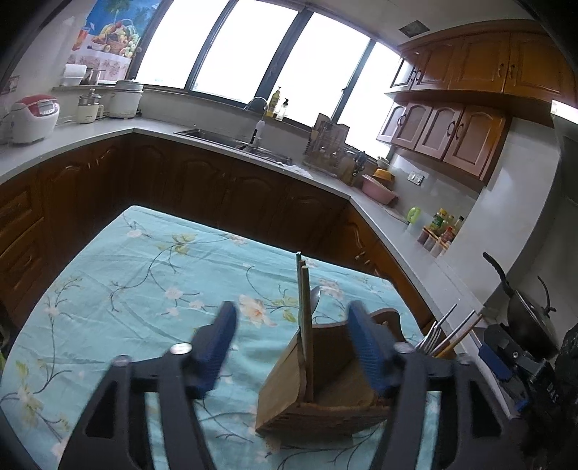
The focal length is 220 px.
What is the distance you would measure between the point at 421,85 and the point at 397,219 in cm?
119.8

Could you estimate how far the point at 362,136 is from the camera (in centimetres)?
210.9

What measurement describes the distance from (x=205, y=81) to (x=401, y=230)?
2.135m

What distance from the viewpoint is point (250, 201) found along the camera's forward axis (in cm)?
139.5

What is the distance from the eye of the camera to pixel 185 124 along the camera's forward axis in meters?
1.711

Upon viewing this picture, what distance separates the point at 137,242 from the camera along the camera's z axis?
1.272 feet

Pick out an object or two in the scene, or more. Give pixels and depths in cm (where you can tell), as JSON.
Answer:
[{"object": "sink", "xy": [231, 139], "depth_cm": 177.5}, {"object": "grey counter", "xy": [328, 181]}, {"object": "black wok", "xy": [527, 325]}, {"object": "wooden utensil holder", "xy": [325, 391]}, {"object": "spoon", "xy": [315, 297]}, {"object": "teal flowered tablecloth", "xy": [145, 289], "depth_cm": 31.3}]

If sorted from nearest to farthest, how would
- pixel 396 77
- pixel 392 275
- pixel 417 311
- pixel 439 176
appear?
pixel 417 311, pixel 392 275, pixel 439 176, pixel 396 77

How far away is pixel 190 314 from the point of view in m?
0.319

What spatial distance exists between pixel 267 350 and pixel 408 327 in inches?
15.25

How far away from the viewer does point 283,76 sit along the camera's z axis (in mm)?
1750

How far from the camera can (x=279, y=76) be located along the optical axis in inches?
68.43

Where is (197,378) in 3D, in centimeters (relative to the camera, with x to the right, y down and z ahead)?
(-3.1, 4.4, 6.1)

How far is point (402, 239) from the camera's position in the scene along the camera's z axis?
40.67 inches

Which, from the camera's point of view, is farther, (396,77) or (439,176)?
(396,77)

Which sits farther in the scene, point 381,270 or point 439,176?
point 439,176

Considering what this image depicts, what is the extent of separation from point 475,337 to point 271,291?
0.663 meters

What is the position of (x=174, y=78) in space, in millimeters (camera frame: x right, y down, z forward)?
(-1122, -1612, 1508)
